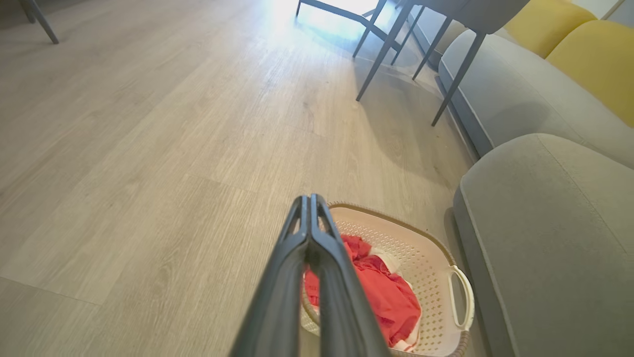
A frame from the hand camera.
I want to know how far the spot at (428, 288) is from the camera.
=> 18.5 inches
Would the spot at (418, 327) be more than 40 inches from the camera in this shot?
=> No
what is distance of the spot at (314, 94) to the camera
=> 40.0 inches
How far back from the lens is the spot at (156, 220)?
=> 19.7 inches
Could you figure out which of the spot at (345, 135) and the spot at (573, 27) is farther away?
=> The spot at (573, 27)
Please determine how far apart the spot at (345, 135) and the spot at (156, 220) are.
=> 25.0 inches
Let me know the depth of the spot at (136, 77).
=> 31.0 inches
